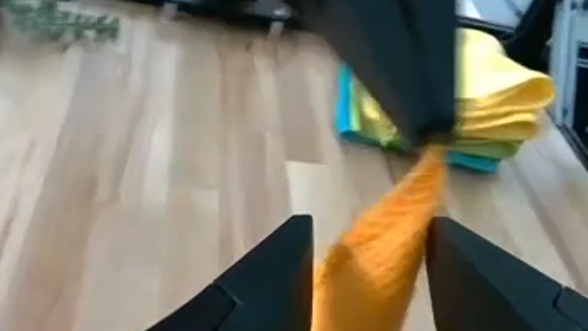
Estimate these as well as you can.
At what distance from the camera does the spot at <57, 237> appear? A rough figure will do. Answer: roughly 33 cm
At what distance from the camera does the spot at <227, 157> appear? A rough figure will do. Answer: roughly 41 cm
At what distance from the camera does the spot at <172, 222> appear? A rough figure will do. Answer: roughly 36 cm
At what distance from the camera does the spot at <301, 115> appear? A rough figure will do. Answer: roughly 47 cm
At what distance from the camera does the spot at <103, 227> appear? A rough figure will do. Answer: roughly 34 cm
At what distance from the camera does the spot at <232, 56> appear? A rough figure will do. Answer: roughly 51 cm
